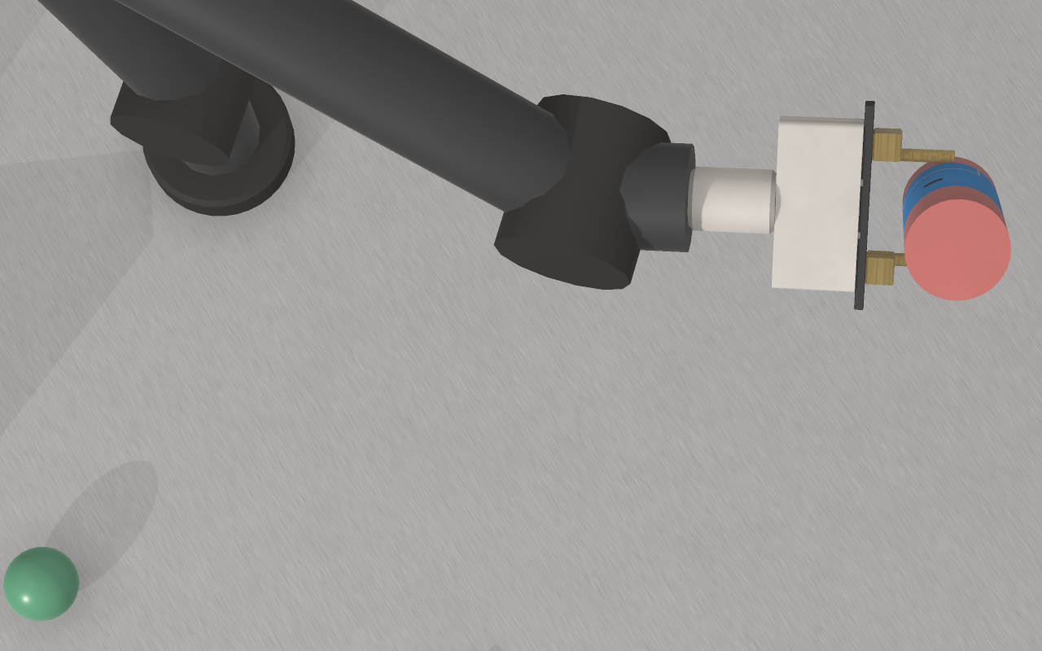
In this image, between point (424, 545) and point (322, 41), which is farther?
point (424, 545)

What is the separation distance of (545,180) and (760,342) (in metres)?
0.399

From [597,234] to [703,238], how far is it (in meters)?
0.378

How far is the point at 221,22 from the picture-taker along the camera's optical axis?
116.2cm

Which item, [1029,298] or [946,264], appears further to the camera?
[1029,298]

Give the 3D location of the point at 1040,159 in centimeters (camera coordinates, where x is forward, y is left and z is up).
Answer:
(160.7, -42.7, 13.6)

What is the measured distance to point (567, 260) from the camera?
4.107ft

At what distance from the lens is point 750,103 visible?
1.616 m

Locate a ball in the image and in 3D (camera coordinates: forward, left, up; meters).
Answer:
(41, 583), at (1.471, 0.361, -0.194)

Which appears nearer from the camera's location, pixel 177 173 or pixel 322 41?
pixel 322 41

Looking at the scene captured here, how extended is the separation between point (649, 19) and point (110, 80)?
45.0 centimetres

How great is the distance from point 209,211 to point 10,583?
33.2 centimetres

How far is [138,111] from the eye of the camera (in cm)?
139.7

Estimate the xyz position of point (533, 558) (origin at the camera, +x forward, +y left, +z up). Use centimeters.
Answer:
(153.4, -1.0, -18.3)

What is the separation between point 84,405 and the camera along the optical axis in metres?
1.558

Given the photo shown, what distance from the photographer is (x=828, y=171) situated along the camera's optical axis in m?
1.230

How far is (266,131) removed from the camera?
157.2 cm

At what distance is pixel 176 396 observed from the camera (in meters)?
1.560
